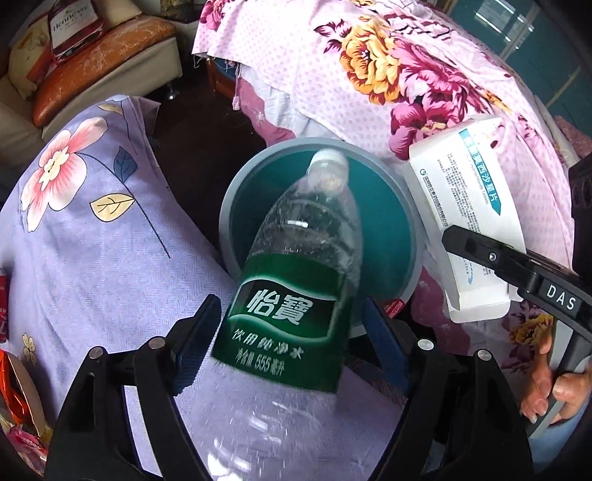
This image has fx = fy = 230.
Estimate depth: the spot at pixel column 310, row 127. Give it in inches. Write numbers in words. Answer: Fifteen inches.
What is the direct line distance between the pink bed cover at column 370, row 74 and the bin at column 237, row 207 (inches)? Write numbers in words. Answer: Ten inches.
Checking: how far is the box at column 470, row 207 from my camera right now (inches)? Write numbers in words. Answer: Four inches.
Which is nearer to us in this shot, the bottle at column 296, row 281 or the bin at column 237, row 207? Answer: The bottle.
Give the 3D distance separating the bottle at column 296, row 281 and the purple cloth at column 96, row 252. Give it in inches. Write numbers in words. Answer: Seven inches.
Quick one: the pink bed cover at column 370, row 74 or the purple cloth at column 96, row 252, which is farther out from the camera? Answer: The pink bed cover.
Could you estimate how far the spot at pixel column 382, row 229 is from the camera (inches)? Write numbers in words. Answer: Thirteen inches.
